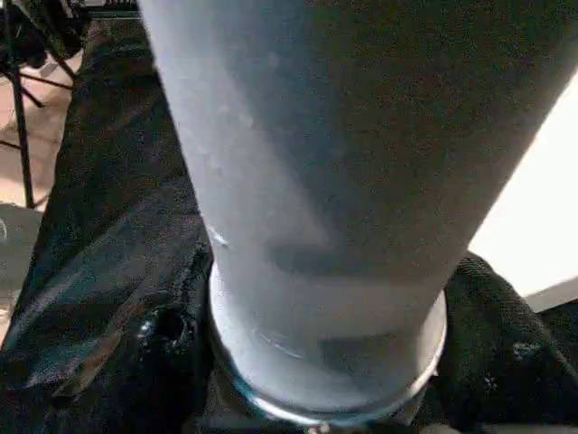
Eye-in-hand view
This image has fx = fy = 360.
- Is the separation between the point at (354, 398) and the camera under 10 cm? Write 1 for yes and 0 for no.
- 1
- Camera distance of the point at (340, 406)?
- 7.4 cm
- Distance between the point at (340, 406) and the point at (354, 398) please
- 0.3 cm
